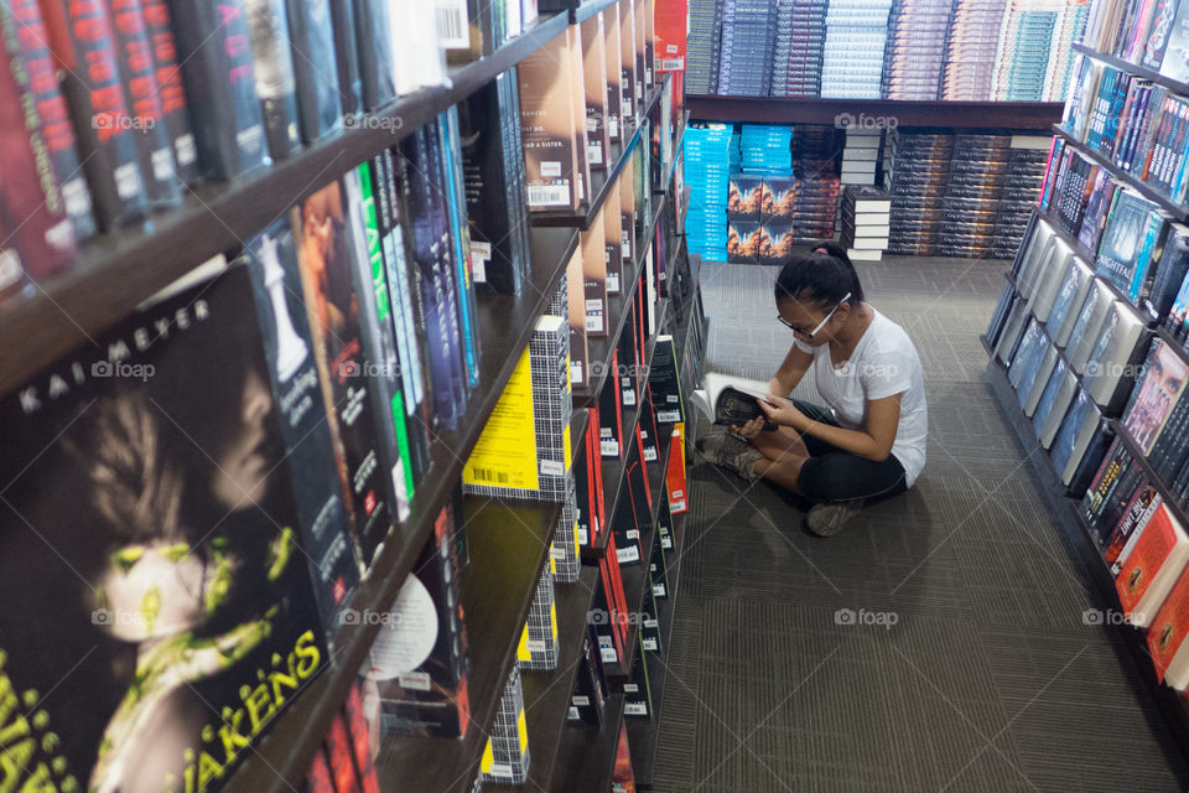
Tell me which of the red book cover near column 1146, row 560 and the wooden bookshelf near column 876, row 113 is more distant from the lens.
wooden bookshelf
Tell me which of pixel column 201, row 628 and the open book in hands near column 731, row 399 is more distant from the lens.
open book in hands near column 731, row 399
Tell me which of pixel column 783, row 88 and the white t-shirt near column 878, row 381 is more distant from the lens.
pixel column 783, row 88
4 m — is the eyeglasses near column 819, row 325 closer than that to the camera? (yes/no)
Yes.
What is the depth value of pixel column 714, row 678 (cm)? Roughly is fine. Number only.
239
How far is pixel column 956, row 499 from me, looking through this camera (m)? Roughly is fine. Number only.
2.89
